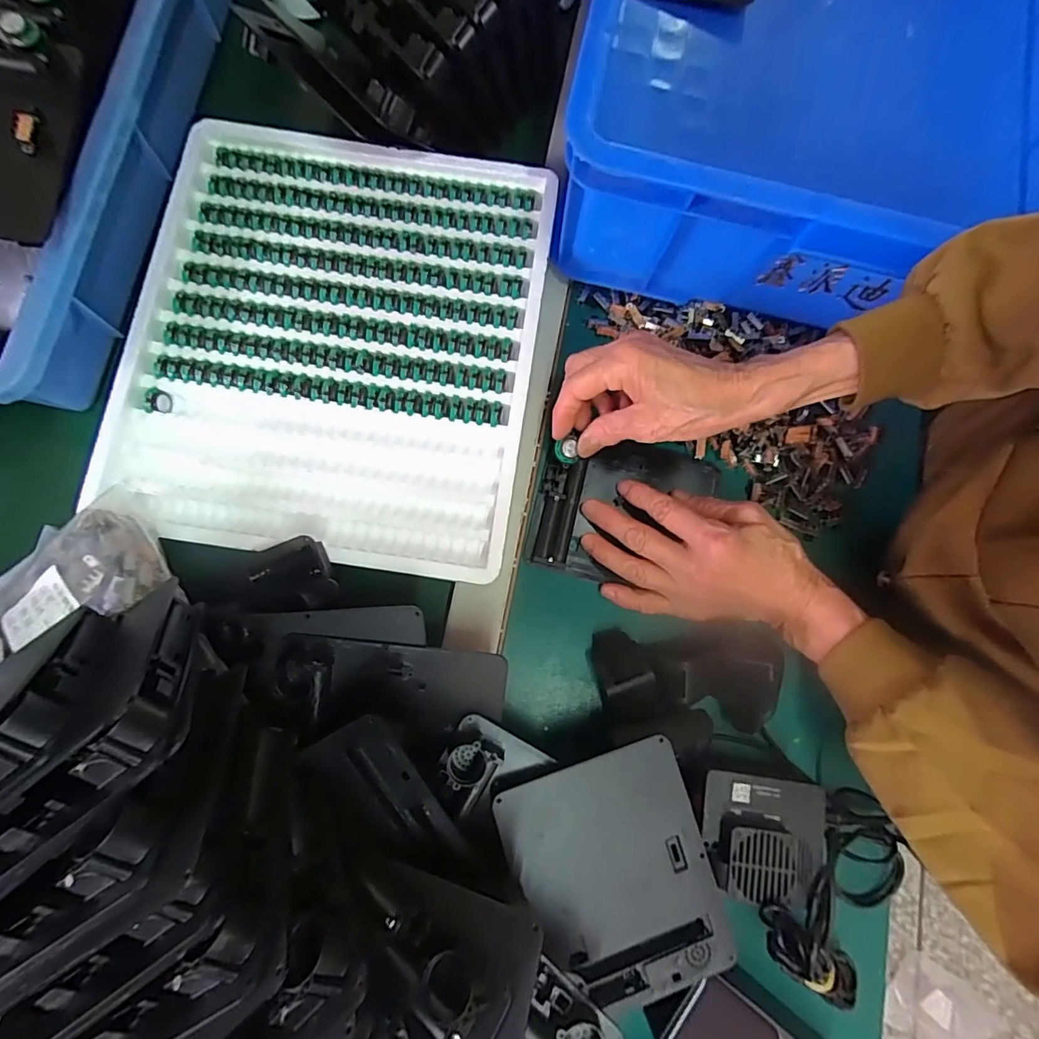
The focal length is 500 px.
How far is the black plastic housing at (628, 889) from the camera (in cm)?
28.7
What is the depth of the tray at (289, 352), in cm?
37.1
